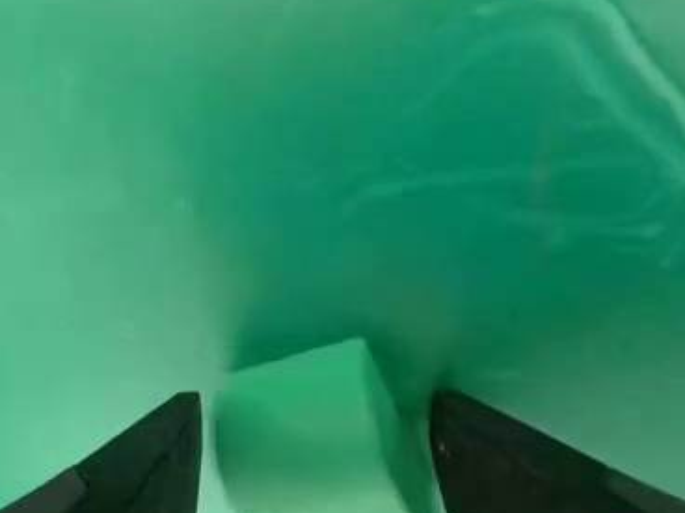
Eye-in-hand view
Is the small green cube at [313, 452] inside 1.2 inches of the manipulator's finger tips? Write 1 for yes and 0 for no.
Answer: 1
